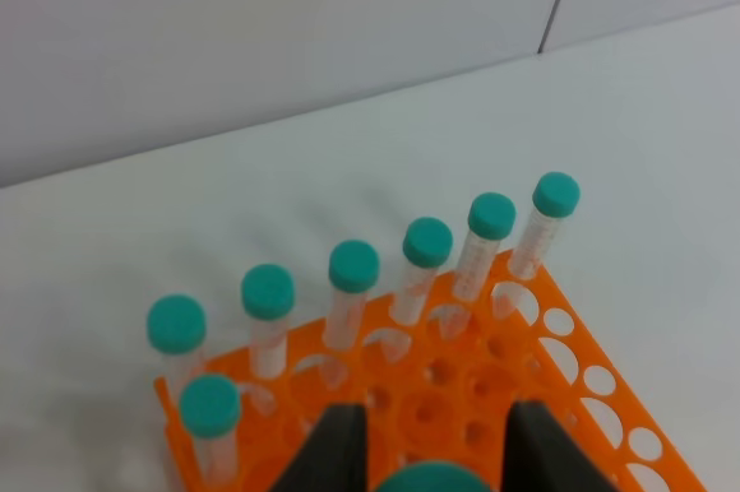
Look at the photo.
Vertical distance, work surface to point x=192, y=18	89 millimetres
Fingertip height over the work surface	264 millimetres
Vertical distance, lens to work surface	379 millimetres
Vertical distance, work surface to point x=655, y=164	0 millimetres
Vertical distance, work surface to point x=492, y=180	0 millimetres
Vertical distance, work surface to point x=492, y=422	34 millimetres
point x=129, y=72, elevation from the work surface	57 millimetres
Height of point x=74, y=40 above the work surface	86 millimetres
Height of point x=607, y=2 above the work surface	36 millimetres
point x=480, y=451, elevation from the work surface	32 millimetres
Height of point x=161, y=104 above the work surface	27 millimetres
